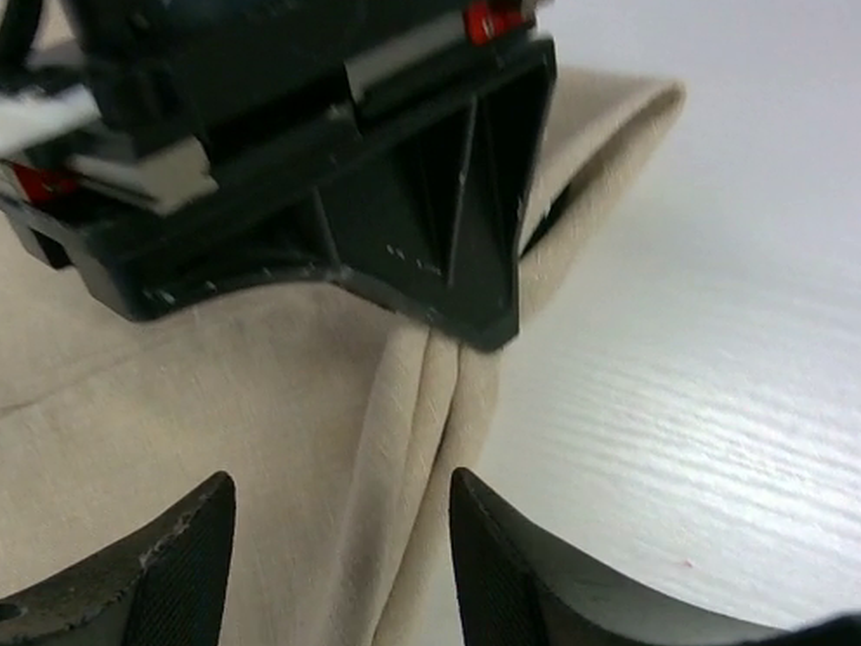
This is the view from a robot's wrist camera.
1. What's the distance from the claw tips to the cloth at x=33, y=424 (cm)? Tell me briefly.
approx 13.6 cm
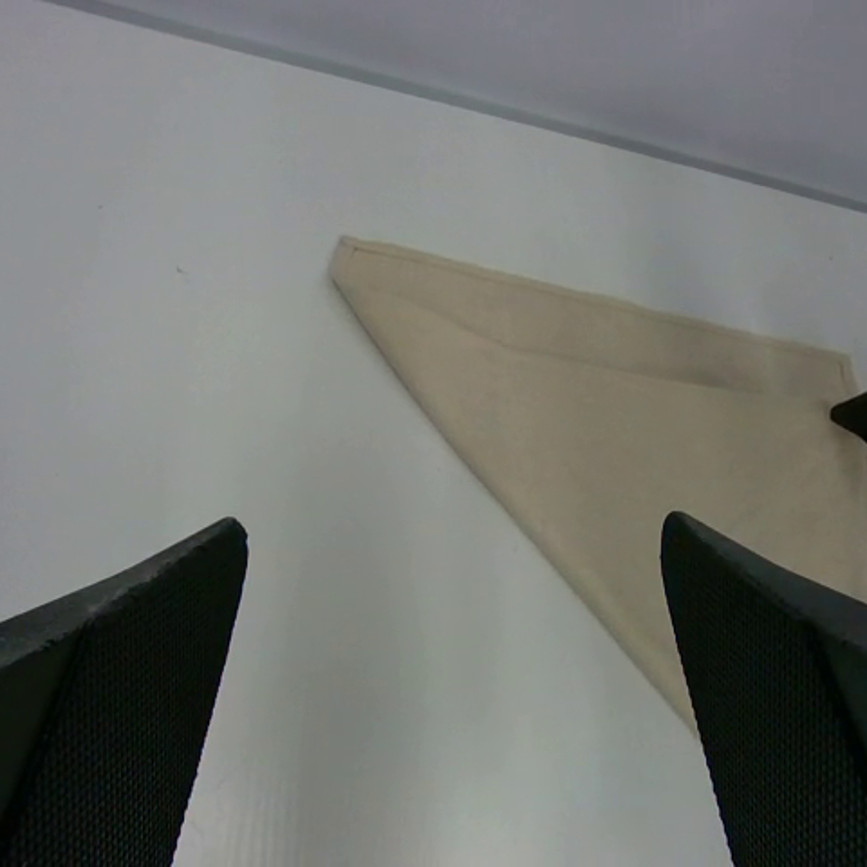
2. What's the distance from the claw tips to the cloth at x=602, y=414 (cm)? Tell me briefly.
approx 42.1 cm
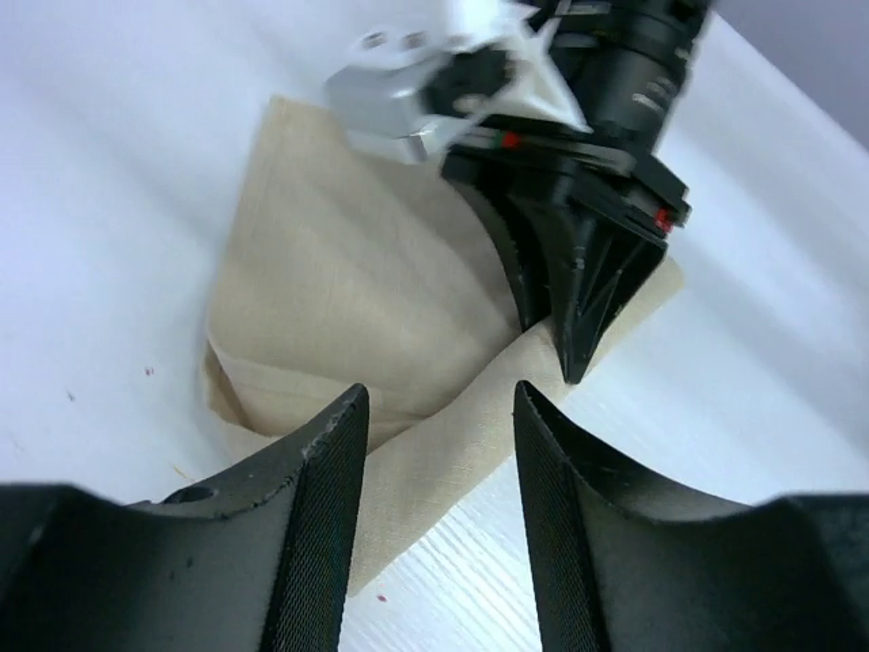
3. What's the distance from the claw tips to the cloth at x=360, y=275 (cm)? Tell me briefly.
approx 14.0 cm
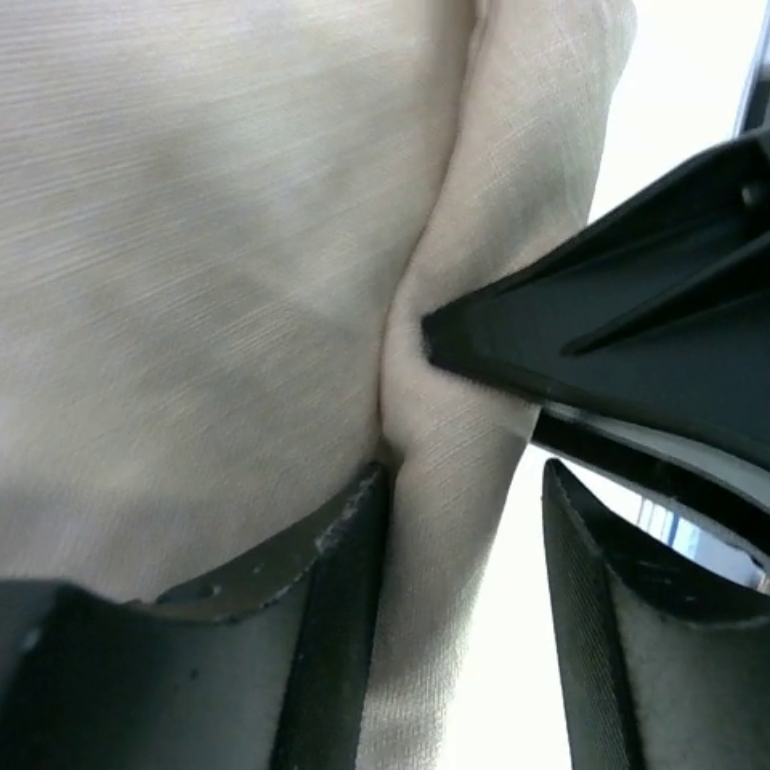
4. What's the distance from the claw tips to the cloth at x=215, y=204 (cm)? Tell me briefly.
approx 7.7 cm
